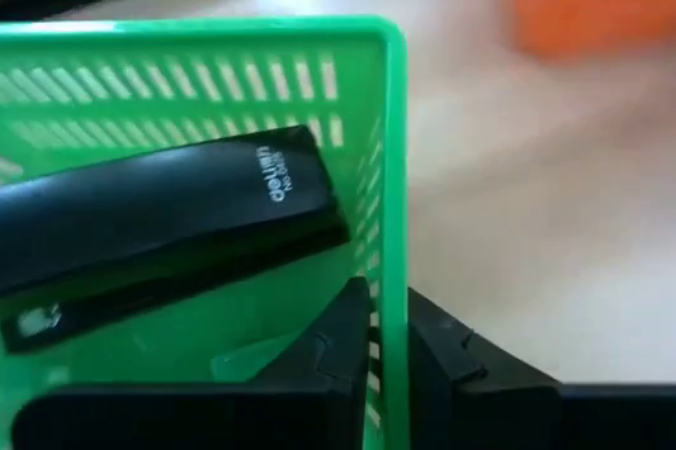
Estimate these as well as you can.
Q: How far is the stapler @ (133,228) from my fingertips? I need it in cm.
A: The gap is 6.4 centimetres.
